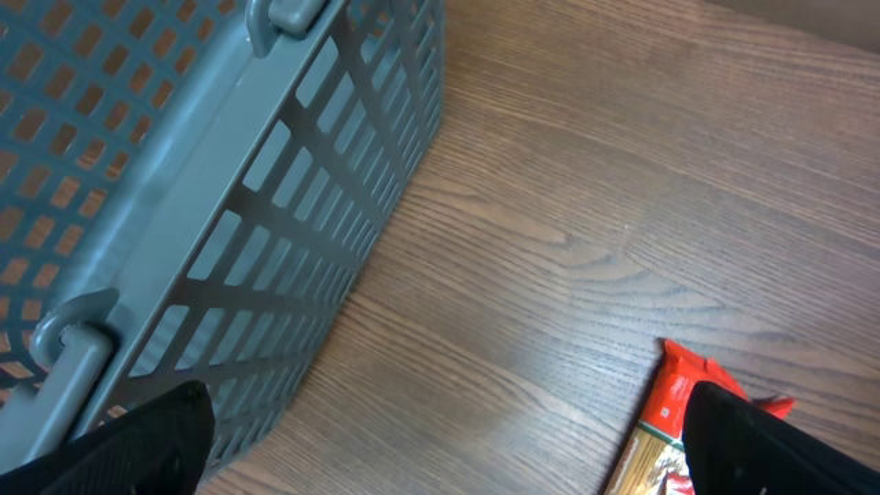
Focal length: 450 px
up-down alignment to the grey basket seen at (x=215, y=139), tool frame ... 4 centimetres up
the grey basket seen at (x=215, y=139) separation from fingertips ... 11 centimetres
